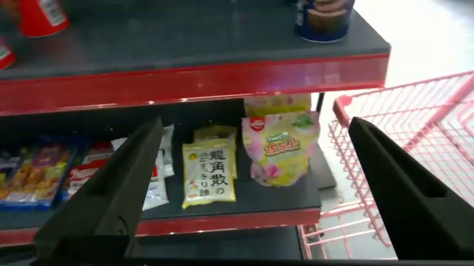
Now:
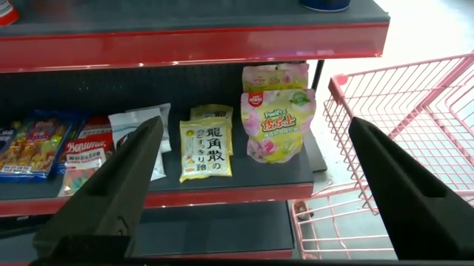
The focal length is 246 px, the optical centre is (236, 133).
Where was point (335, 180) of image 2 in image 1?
[345, 196]
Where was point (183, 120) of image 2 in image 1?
[186, 143]
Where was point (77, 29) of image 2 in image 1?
[72, 70]
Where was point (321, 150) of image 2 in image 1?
[329, 166]
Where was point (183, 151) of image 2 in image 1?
[186, 175]
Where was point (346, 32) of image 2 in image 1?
[346, 64]
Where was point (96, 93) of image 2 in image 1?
[100, 118]
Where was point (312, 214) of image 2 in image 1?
[322, 234]
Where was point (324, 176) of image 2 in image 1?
[334, 193]
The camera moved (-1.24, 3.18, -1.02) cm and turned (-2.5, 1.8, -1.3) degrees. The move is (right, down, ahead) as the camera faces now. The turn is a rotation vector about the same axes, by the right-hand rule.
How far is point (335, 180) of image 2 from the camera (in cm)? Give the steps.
Same point in image 1: (345, 196)
Lens distortion: small
Without the rotation = (345, 196) rotated by (2.5, -1.8, 1.3) degrees = (334, 186)
Disparity in y = 186 - 180 = 6 px, too small to triangulate
Depth by eye ~ 115.4 cm
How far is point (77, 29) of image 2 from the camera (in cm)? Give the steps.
Same point in image 1: (72, 70)
Lens distortion: small
Without the rotation = (72, 70) rotated by (2.5, -1.8, 1.3) degrees = (60, 53)
Disparity in y = 53 - 29 = 24 px
Pixels from centre = 53 - 133 = -80 px
Depth = (focal length * move down - pixels from centre * move ahead) / disparity = (246 * 3.18 - (-80) * (-1.02)) / 24 = (782.28 - 81.6) / 24 = 700.68 / 24 = 29.2 cm
